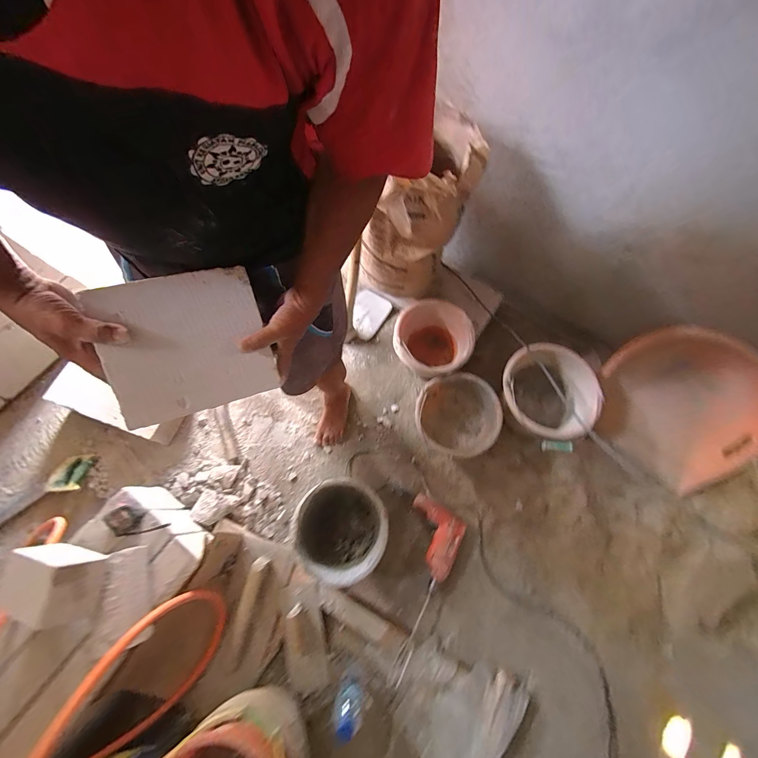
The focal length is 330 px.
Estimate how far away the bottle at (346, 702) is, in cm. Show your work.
Endpoints: (351, 670), (345, 743)
True size: about 17.7 cm
Size in the image = sqrt((351 - 345)^2 + (743 - 670)^2) = 73 px
Depth = focal length * true size / size in the image = 330 * 17.7 / 73 = 80.0 cm
